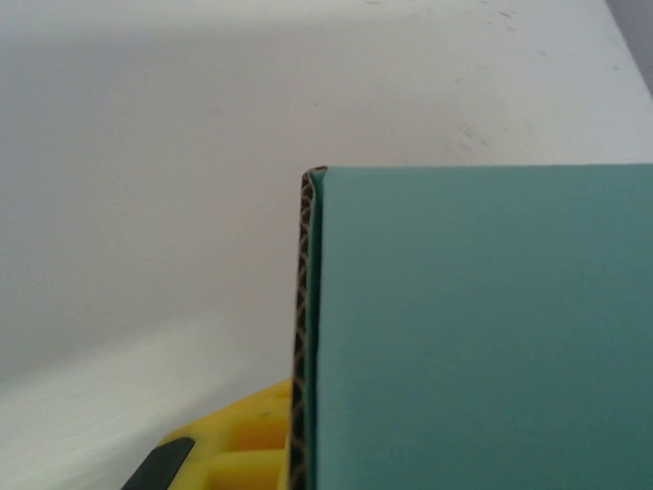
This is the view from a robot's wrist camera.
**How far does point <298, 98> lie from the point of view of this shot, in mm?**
227 mm

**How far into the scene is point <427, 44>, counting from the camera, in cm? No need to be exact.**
30 cm

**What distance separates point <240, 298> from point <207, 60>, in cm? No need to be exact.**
12 cm

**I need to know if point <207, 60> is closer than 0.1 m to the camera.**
No

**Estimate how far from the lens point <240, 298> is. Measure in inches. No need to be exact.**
7 in

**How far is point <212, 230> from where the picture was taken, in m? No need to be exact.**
0.18 m

